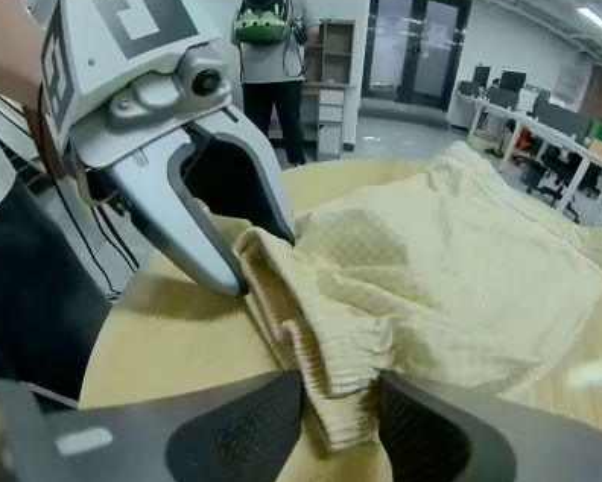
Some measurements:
what depth is the surface at column 169, row 209 at
(in m) Just the number. -> 0.12
what depth is the surface at column 475, row 139 at
(in m) Just the number. -> 2.95
what depth is the surface at column 207, row 85 at
(in m) Just the number. -> 0.13
what depth is the surface at column 388, row 64 at
(in m) Just the number. -> 3.76
what depth is the surface at column 362, row 134 at
(in m) Just the number. -> 3.00
what depth is the surface at column 405, row 140 at
(in m) Just the number. -> 2.88
Give me the depth of the surface at column 164, row 183. (in m) Just the number. -> 0.12
Find the real distance, not the image one, between the surface at column 169, row 209 and the surface at column 362, row 134. (in m) Just the number. -> 3.35
